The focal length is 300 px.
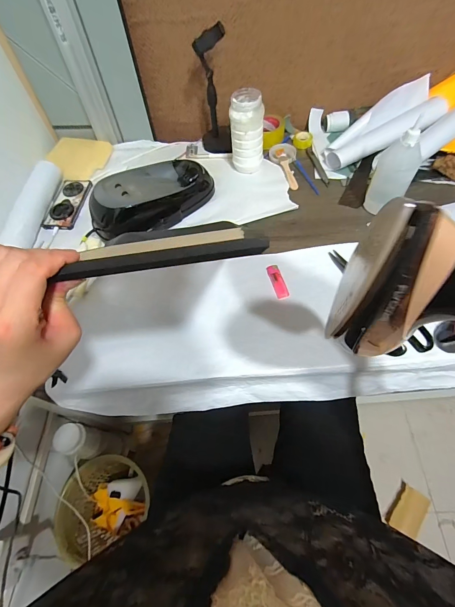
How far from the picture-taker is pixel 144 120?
818 millimetres

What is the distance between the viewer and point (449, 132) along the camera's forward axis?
704 millimetres

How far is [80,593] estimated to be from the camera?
228 mm

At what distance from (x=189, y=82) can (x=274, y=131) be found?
0.262 metres

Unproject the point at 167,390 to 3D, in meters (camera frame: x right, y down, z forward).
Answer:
(-0.110, 0.160, 0.545)

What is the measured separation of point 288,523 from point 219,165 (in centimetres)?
78.3

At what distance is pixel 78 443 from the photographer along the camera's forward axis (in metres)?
0.791

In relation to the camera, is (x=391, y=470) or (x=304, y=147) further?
(x=391, y=470)

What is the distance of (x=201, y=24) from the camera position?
69.6cm

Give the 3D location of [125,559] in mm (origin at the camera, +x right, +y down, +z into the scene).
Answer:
(-88, 219, 254)

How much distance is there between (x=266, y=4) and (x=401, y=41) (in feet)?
1.083

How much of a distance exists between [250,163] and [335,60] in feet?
1.099

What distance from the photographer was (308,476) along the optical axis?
52.7cm

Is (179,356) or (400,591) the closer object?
(400,591)

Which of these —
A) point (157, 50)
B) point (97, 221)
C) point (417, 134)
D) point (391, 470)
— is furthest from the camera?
point (391, 470)

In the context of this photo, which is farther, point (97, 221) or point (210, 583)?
point (97, 221)

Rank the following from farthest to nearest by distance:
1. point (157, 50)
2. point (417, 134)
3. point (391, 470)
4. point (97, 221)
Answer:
point (391, 470), point (157, 50), point (97, 221), point (417, 134)

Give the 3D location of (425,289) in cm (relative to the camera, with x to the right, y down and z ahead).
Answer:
(12.5, -0.9, 18.8)

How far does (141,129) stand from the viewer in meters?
0.834

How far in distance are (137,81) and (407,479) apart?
1442 millimetres

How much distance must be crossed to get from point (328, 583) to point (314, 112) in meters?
0.991

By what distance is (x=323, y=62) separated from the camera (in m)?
0.751

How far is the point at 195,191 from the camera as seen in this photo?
724 millimetres
